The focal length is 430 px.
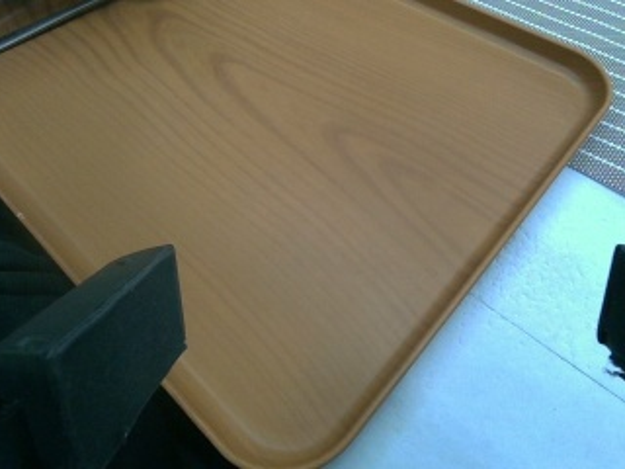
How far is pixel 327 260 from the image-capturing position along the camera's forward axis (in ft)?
0.65

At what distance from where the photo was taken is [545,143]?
20.9 centimetres

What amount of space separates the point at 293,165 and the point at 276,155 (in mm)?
12

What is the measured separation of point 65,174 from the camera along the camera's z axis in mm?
247

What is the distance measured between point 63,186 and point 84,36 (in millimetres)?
130

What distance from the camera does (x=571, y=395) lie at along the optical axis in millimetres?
158

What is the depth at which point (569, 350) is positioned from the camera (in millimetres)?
165

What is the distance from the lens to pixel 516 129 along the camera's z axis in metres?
0.22

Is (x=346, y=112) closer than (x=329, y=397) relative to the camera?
No

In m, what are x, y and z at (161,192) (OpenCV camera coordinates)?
(-0.079, -0.022, 0.231)

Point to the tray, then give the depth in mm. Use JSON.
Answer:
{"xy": [329, 174], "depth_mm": 220}

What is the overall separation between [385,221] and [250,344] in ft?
0.27

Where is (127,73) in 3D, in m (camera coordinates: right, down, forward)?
(-0.117, -0.103, 0.281)

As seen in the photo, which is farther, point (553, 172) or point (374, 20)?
point (374, 20)

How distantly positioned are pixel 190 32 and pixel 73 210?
14.3 centimetres

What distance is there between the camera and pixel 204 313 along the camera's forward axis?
7.64 inches

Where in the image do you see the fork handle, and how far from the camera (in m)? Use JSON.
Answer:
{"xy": [26, 30], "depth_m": 0.316}

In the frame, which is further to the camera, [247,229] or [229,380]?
[247,229]

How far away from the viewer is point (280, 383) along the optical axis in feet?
0.57
